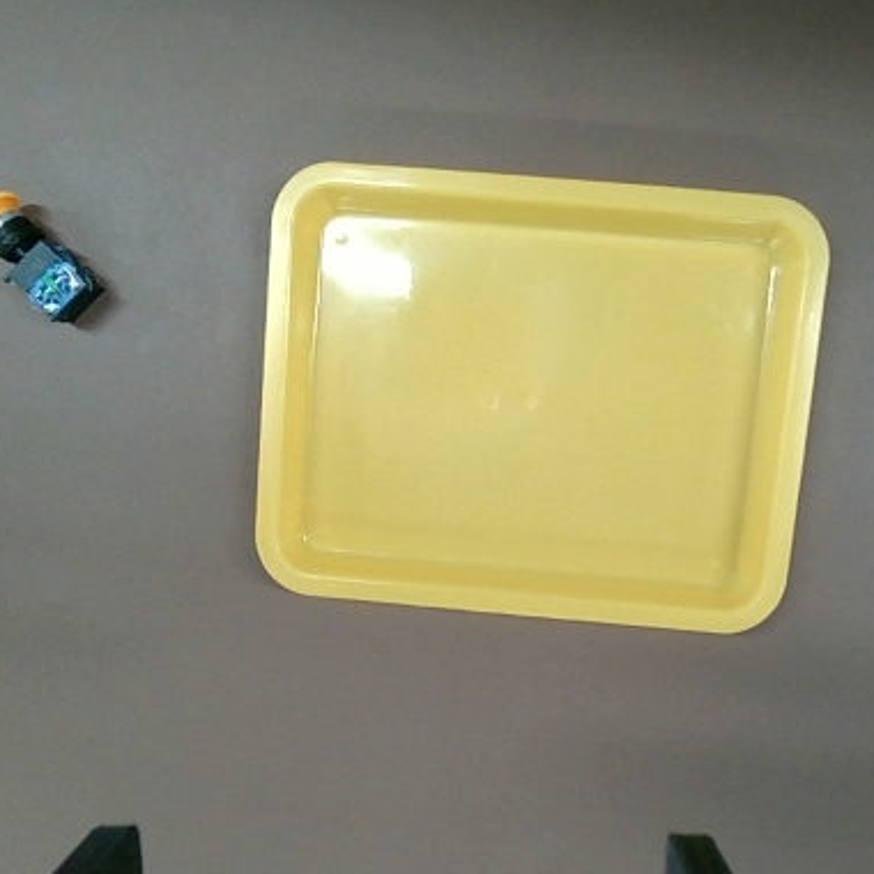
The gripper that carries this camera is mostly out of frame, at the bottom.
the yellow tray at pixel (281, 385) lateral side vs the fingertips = Left.
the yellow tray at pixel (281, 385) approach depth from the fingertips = 405 mm.
